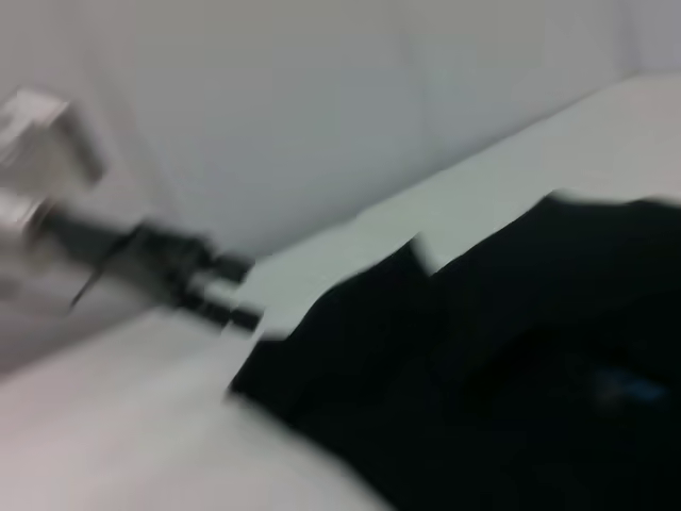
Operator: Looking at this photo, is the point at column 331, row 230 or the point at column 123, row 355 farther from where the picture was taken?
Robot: the point at column 331, row 230
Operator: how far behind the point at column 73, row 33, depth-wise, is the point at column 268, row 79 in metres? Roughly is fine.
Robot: 0.10 m
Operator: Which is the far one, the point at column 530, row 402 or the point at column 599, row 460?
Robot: the point at column 530, row 402
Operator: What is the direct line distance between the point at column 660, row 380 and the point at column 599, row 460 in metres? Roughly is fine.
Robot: 0.07 m
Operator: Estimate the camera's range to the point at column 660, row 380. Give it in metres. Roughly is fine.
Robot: 0.38 m
